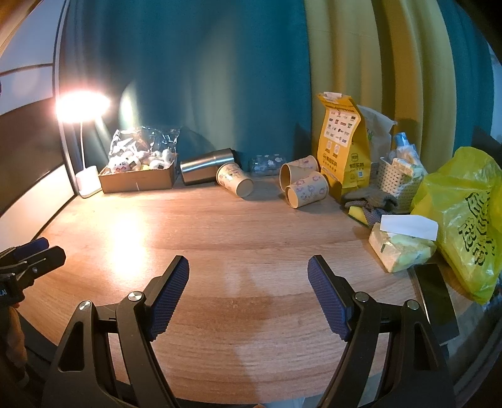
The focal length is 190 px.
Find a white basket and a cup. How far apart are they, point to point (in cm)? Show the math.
White basket: pixel (392, 182), depth ≈ 35.3 cm
Cup: pixel (231, 176), depth ≈ 46.6 cm
Gap across the image ≈ 37.8 cm
Depth gap = 46.6 − 35.3 = 11.3 cm
Distance = √(gap across the image² + depth gap²) = √(37.8² + 11.3²) = 39.5 cm
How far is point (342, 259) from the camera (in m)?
0.29
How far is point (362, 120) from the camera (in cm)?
33.4
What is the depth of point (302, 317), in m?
0.21
